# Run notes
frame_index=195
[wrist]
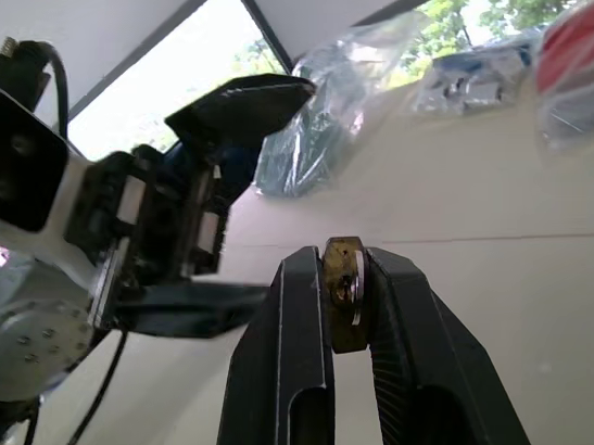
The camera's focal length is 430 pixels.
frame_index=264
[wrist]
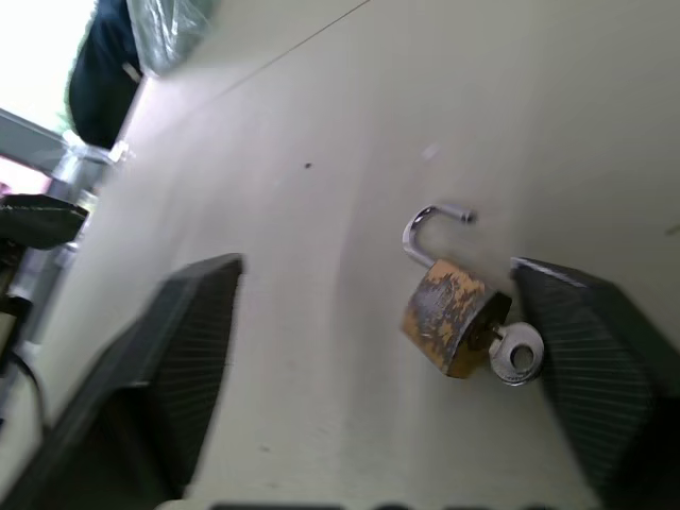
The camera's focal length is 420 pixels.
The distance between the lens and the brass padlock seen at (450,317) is 4 inches.
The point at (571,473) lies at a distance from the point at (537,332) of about 1 inch.
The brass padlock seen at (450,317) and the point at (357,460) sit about 2 inches from each other.
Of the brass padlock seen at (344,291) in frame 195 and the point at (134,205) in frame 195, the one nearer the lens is the brass padlock seen at (344,291) in frame 195.
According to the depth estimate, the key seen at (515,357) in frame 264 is 4 inches from the camera.
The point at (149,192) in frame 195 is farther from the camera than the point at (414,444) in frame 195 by 4 inches.
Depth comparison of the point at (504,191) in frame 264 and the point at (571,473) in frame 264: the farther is the point at (504,191) in frame 264.
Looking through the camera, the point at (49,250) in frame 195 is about 6 inches away.
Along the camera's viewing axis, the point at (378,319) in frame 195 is 3 inches out.
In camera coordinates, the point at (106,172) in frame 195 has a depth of 7 inches.
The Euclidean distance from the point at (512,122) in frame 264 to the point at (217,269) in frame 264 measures 3 inches.
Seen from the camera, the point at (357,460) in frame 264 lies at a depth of 5 inches.
